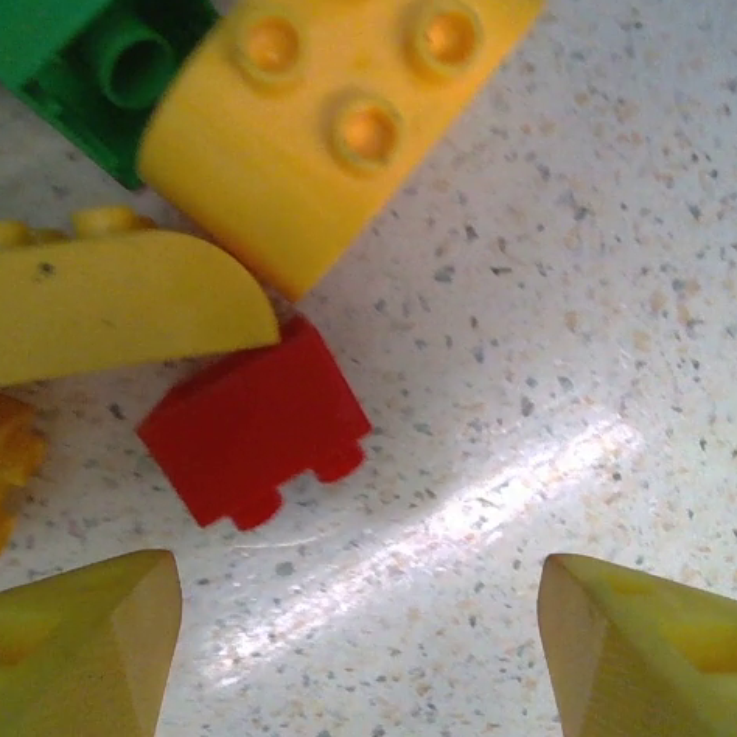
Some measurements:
The small red brick @ 254,442 is at a depth of 9.5 cm.
The remaining forward travel before the fingers are even with the curved yellow brick @ 56,310 is 1.2 cm.
Lining my fingers up with the curved yellow brick @ 56,310 takes a sideways move of 4.4 cm to the left.
From the hand's current position, the small red brick @ 254,442 is to the left.
